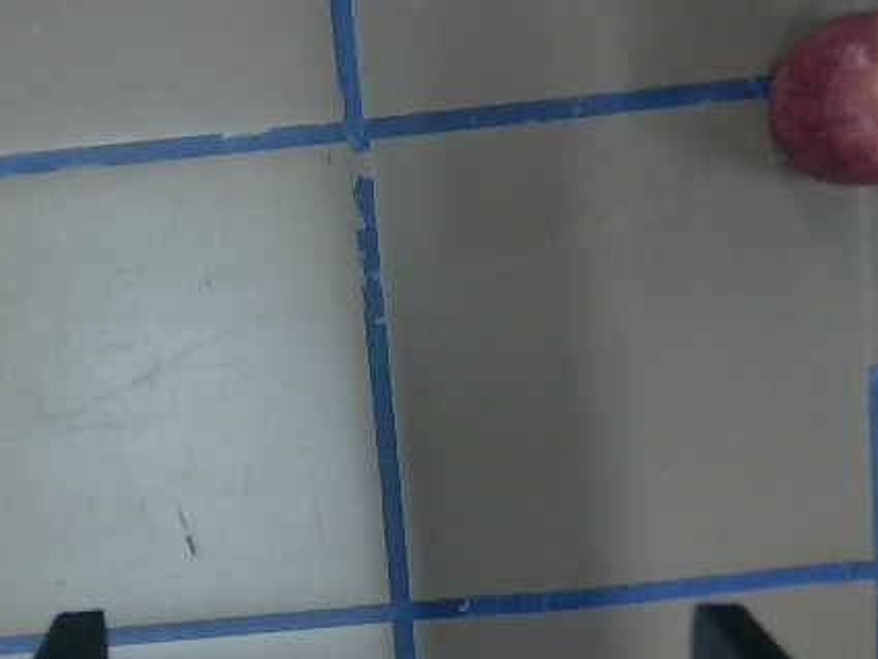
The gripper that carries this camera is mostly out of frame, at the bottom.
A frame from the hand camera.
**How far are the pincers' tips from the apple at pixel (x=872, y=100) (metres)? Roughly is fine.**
0.34

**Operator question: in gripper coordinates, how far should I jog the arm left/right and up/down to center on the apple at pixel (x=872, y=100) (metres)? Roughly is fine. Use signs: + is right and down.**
0.21, -0.11

